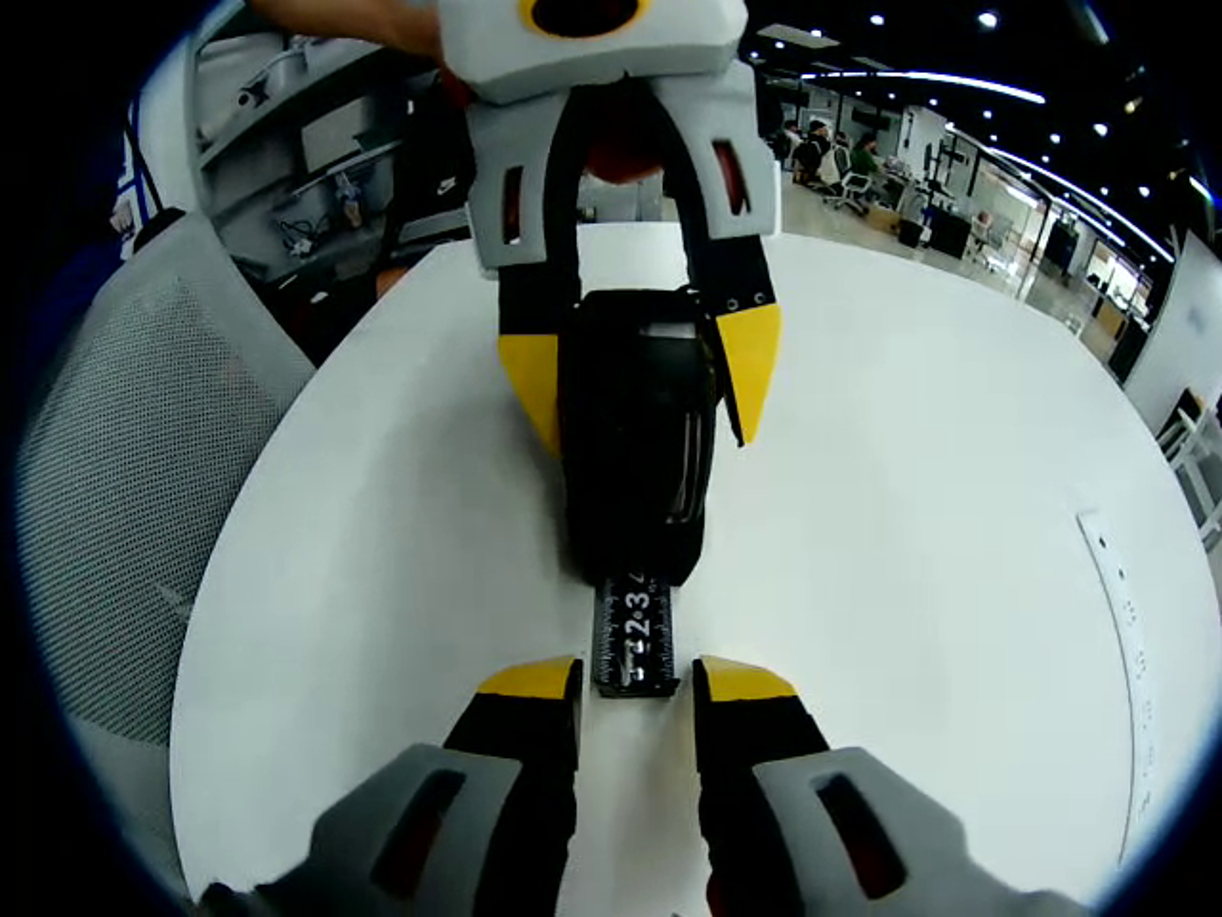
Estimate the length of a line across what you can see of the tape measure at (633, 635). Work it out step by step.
Real size ≈ 2.4 cm
Edges: (594, 635), (671, 635)
Apparent size = 671 - 594 = 77 px
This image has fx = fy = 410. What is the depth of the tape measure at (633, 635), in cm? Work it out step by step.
Distance = focal length * real size / apparent size = 410 * 2.4 / 77 = 12.8 cm
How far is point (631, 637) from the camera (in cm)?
12.1
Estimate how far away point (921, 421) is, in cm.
20.3
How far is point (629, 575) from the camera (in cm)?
13.3
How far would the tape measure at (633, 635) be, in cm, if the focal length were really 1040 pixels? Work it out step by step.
Distance = focal length * real size / apparent size = 1040 * 2.4 / 77 = 32.4 cm
